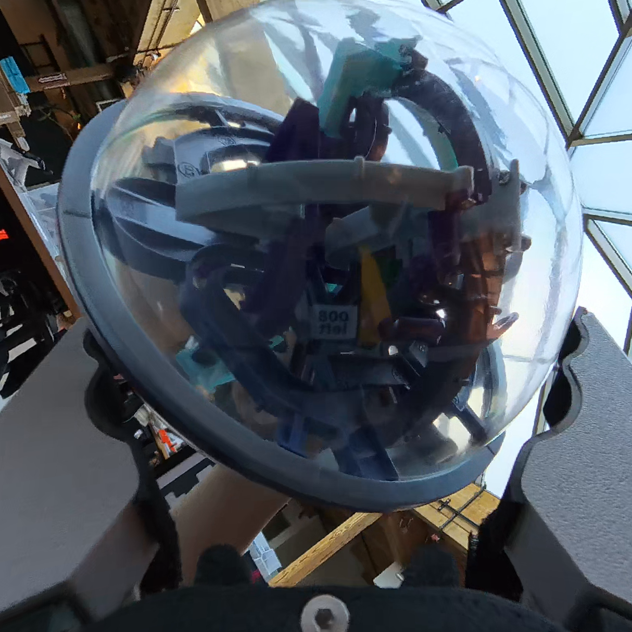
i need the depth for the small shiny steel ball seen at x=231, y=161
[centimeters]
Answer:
10 centimetres
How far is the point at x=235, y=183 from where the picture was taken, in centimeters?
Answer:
9 centimetres
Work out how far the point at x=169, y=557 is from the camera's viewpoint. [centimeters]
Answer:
8 centimetres
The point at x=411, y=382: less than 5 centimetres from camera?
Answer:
no
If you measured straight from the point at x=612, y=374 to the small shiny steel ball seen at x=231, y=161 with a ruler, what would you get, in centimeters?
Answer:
10 centimetres
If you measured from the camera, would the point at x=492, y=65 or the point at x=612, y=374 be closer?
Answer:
the point at x=612, y=374
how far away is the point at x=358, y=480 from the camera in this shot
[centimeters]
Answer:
9 centimetres
